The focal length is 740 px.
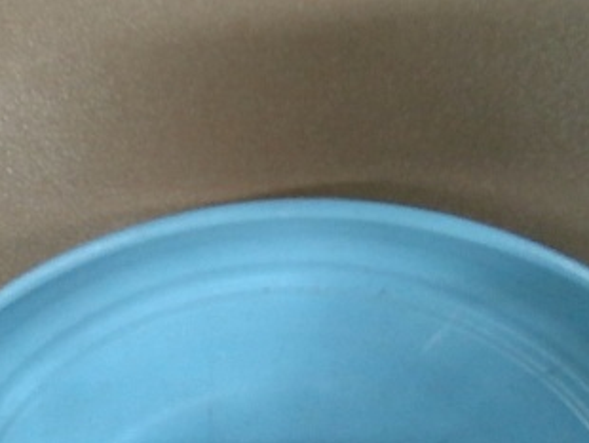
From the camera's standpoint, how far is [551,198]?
0.502ft

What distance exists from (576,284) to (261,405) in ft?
0.21

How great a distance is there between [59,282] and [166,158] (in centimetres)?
3.6

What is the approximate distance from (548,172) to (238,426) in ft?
0.26

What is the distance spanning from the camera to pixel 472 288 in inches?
5.50

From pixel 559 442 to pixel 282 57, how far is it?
0.10 m

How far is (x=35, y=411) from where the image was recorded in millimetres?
146

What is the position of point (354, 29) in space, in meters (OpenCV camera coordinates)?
(0.011, -0.036, 0.148)

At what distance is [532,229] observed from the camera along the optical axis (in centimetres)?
15.4

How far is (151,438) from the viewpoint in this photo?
15.1cm

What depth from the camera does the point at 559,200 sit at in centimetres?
15.3

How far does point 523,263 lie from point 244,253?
48mm

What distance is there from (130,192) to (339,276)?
0.05 m

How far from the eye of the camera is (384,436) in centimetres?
15.3

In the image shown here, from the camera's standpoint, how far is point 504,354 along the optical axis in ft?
0.48

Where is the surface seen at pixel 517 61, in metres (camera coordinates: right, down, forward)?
(0.042, -0.030, 0.150)

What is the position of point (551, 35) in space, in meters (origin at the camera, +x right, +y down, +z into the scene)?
(0.048, -0.034, 0.149)

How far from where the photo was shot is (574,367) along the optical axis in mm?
146
